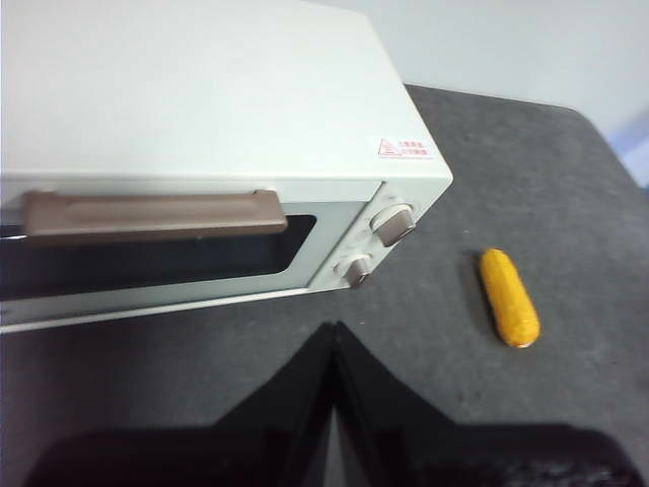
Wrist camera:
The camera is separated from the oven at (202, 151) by 0.274m.
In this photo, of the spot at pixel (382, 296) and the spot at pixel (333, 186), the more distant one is the spot at pixel (382, 296).
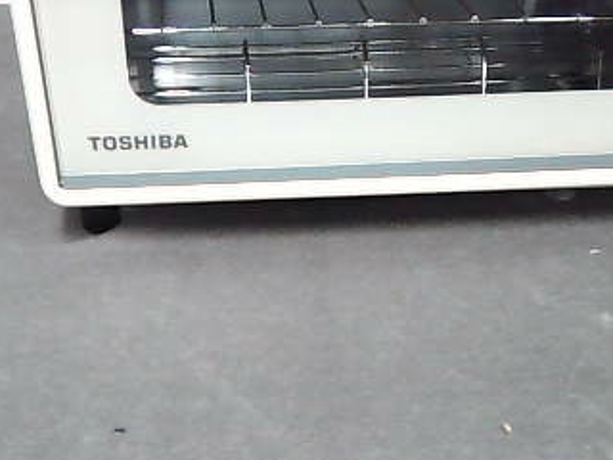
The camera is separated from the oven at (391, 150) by 0.385m.
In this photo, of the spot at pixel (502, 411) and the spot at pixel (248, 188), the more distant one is the spot at pixel (248, 188).
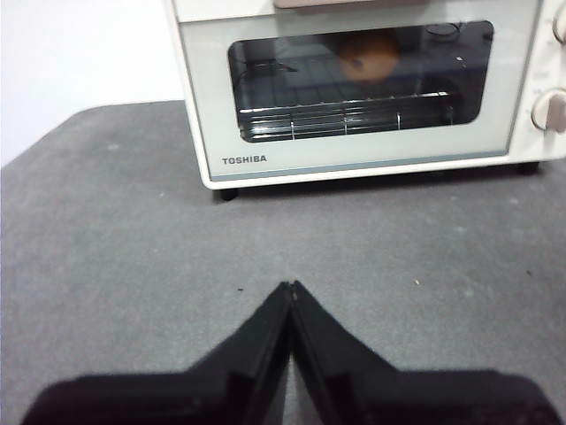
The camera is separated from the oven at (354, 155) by 0.385m.
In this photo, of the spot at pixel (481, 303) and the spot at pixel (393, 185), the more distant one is the spot at pixel (393, 185).
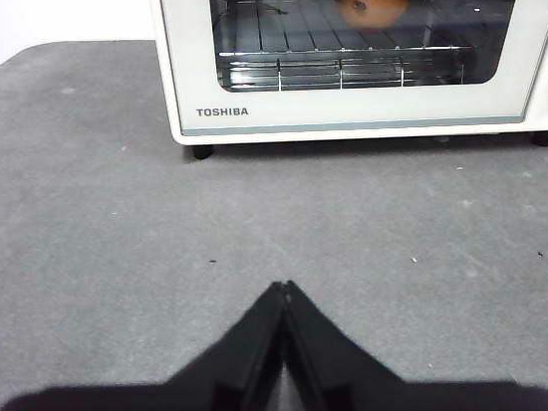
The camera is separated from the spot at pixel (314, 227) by 0.325m.
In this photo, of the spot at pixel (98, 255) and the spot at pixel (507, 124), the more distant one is the spot at pixel (507, 124).
